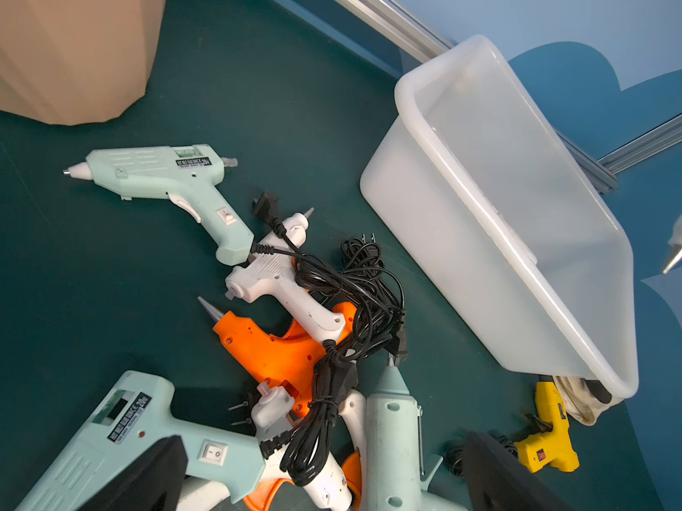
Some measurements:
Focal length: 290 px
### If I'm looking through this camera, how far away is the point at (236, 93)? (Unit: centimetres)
31.7 cm

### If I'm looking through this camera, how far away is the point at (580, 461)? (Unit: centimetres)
42.6 cm

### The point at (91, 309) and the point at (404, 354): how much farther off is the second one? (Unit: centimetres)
8.0 cm

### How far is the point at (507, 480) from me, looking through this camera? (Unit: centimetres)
6.6 cm

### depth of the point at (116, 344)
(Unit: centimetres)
19.0 cm

